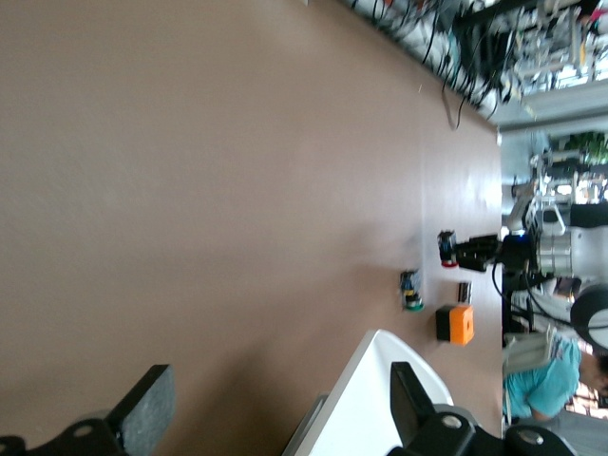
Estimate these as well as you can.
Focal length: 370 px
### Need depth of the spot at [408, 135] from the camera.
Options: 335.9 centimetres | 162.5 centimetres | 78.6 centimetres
78.6 centimetres

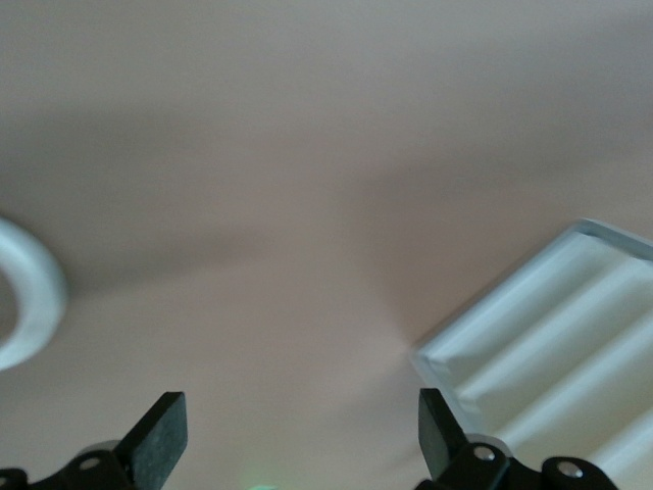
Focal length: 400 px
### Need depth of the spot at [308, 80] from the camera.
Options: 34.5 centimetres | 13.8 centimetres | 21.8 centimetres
34.5 centimetres

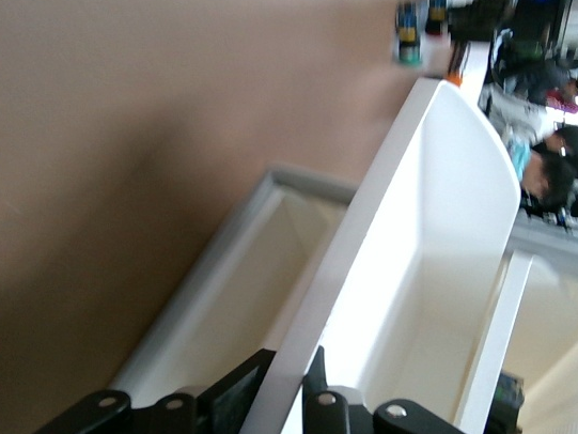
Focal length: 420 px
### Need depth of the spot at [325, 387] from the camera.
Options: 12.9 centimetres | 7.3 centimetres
12.9 centimetres

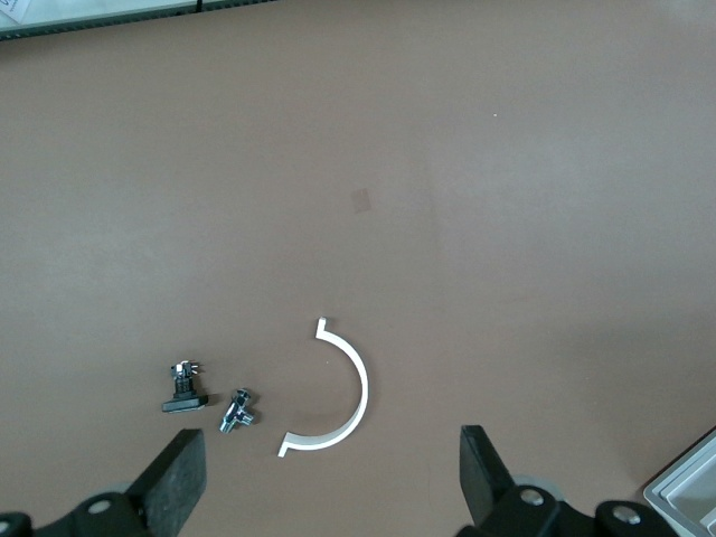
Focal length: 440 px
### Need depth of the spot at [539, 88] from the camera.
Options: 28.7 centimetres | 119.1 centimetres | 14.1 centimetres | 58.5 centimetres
58.5 centimetres

